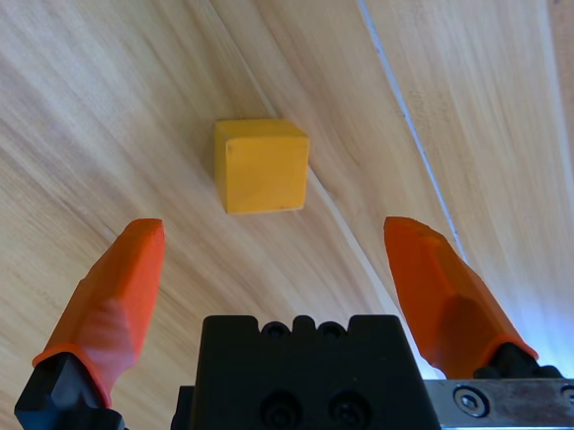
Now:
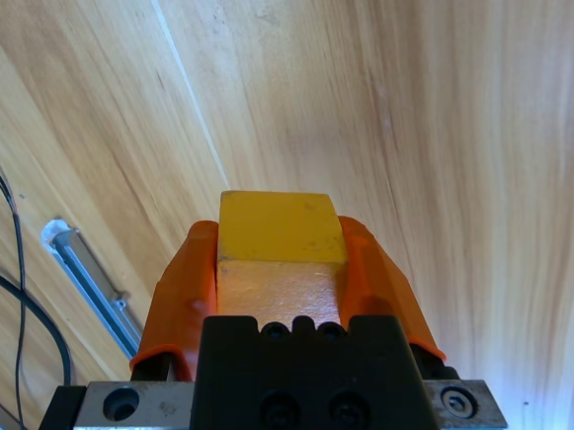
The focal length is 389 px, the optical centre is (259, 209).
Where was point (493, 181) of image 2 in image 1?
[240, 240]
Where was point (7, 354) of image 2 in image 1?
out of view
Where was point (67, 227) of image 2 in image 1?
out of view
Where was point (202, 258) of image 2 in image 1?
on the gripper
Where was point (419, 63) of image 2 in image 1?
[102, 176]
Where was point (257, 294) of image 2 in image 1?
out of view
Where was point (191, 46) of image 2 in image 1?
out of view
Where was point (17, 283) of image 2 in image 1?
out of view
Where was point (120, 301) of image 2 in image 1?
out of view
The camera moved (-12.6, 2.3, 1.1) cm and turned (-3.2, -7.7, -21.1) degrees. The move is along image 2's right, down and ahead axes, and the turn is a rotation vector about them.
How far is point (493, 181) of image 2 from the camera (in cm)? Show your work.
Same point in image 1: (240, 240)
Lens distortion: small
Corrected for the turn = (240, 240) rotated by (3.2, 7.7, 21.1) degrees = (285, 219)
Shift in x = 285 - 493 = -208 px
Pixels from centre = 285 - 259 = 26 px
Depth = (focal length * move right - pixels from centre * move ahead) / shift = (389 * (-12.6) - 26 * 1.1) / (-208) = (-4901.4 - 28.6) / (-208) = -4930 / (-208) = 23.7 cm
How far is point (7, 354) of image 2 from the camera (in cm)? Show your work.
Same point in image 1: out of view, so can't triangulate
Estimated depth: about 34.2 cm
